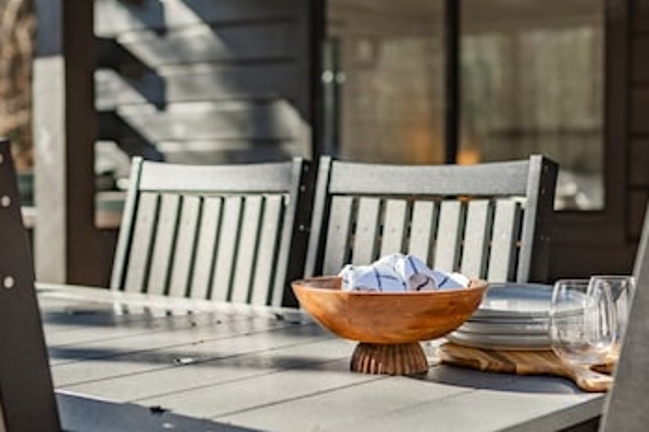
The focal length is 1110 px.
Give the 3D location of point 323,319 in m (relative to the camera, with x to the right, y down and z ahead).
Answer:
(0.00, 0.14, 1.50)

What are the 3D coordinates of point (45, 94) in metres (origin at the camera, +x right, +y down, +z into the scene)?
(-0.99, -0.43, 3.95)

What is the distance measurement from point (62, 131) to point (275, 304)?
5.77 feet

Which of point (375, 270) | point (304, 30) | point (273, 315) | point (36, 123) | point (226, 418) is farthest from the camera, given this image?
point (304, 30)

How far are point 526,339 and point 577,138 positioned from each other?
5451mm

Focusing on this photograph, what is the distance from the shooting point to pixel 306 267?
2.43 m

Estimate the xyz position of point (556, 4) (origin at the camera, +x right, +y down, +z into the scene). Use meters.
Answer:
(1.31, -1.19, 6.26)

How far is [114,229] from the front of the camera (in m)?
4.34

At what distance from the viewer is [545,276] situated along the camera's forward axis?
7.16 ft

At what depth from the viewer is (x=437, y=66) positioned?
6591mm

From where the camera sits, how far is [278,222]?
2473mm

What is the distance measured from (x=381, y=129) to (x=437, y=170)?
380 cm

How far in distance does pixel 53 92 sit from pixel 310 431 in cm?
294

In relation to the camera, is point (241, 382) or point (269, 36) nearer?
point (241, 382)

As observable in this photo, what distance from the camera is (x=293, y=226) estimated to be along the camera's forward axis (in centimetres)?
244

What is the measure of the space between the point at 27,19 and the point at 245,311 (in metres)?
10.1

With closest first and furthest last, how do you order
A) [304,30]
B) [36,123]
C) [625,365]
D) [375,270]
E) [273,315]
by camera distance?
[625,365] < [375,270] < [273,315] < [36,123] < [304,30]

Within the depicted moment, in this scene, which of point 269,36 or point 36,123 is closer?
point 36,123

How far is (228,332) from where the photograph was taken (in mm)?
1959

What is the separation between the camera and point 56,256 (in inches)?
157

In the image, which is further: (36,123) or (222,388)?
(36,123)

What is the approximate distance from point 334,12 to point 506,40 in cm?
183

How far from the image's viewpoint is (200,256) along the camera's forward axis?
2.61 meters
